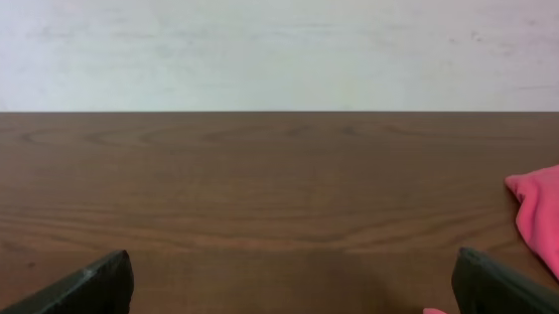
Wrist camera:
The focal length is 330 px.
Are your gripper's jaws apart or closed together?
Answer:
They are apart, with a wide gap between them.
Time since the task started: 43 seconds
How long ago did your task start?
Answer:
43 seconds ago.
What's the camera's distance to the spot at pixel (334, 19)? Answer in centimetres. No need to be exact.
Answer:
Around 52cm.
What distance separates the white wall at (293, 37) from the camera? Answer in centimetres. No need to be exact.
Answer:
Around 54cm.
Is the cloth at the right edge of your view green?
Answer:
No, it's pinkish red.
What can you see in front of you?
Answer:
A wooden table, a pale wall, pinkish-red fabric and two dark gripper fingers.
